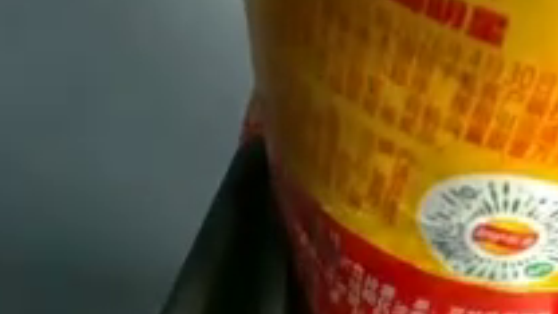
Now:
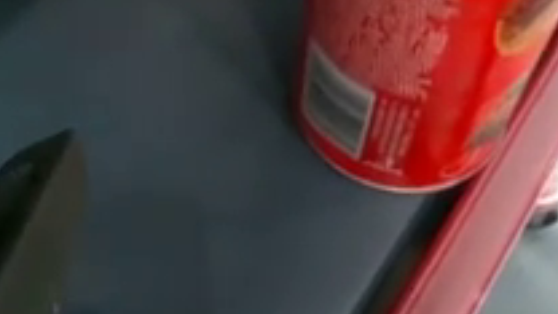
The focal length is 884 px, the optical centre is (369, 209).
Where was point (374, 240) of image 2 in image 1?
out of view
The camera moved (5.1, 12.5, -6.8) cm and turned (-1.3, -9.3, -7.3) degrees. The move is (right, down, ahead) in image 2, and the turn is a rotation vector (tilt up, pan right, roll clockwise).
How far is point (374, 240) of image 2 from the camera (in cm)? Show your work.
In image 1: out of view, so can't triangulate
Depth ≈ 25.0 cm
